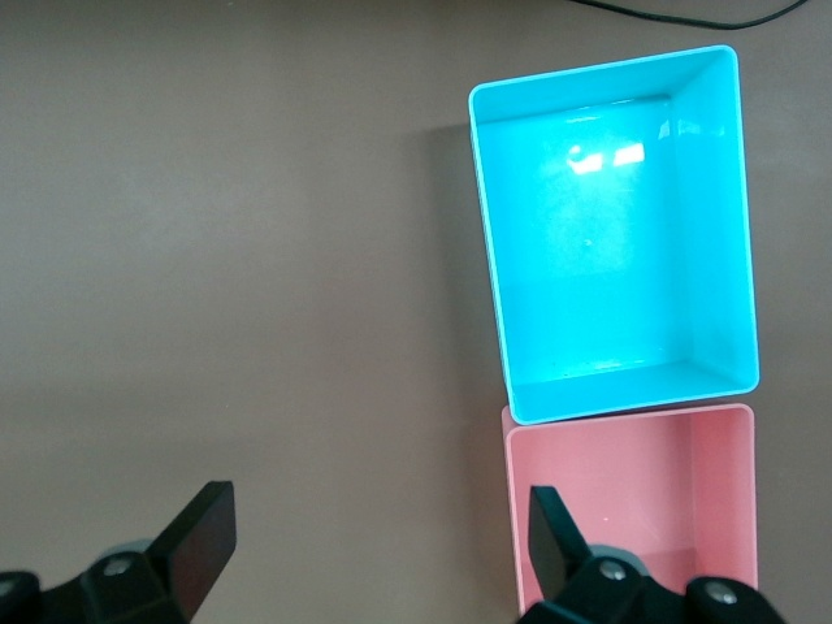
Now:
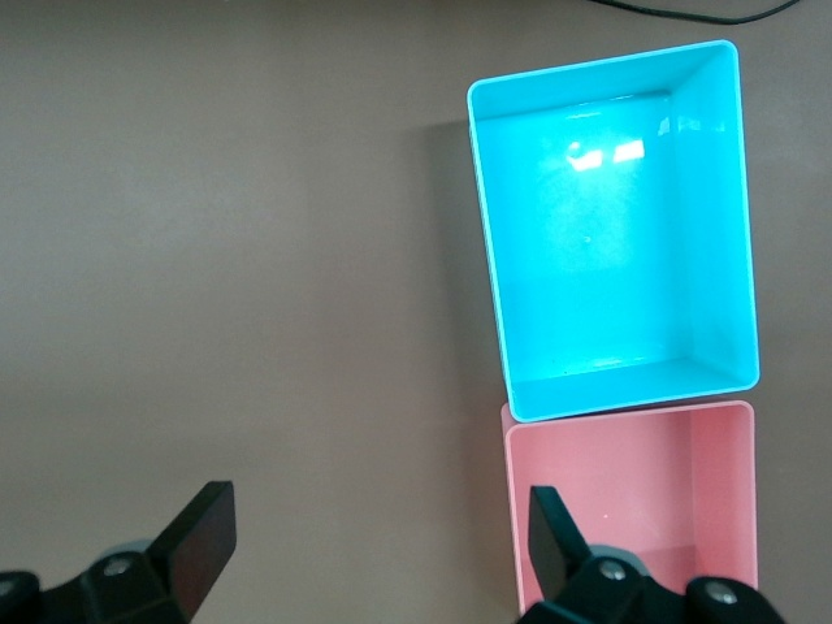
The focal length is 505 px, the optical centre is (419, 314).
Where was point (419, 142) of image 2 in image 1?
[420, 145]
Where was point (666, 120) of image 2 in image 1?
[666, 124]
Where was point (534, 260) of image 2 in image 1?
[535, 263]
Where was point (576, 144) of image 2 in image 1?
[577, 148]
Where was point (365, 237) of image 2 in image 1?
[367, 239]
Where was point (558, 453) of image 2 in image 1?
[558, 455]
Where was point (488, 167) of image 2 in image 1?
[489, 170]
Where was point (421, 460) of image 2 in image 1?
[422, 463]
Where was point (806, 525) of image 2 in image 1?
[806, 529]
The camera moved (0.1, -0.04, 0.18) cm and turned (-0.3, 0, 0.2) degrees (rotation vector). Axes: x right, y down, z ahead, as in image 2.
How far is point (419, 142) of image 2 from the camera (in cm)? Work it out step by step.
In image 1: (420, 145)
Lens distortion: small
Corrected for the turn = (420, 145) rotated by (0.3, 0, -0.2) degrees = (419, 142)
Parallax in x = 419 - 419 = 0 px, too small to triangulate
Depth by eye ≈ 55.4 cm
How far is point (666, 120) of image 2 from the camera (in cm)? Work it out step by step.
In image 1: (666, 124)
Lens distortion: small
Corrected for the turn = (666, 124) rotated by (0.3, 0, -0.2) degrees = (666, 120)
Parallax in x = 666 - 666 = 0 px, too small to triangulate
Depth by eye ≈ 54.8 cm
